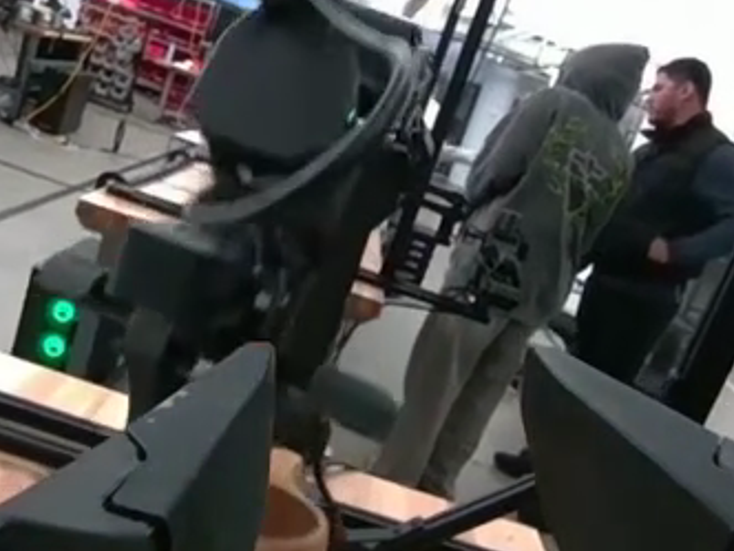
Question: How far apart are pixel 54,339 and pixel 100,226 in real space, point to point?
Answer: About 1.9 ft

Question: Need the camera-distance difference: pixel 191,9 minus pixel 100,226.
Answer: About 11.6 ft

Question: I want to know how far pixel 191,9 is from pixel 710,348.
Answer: About 17.6 ft

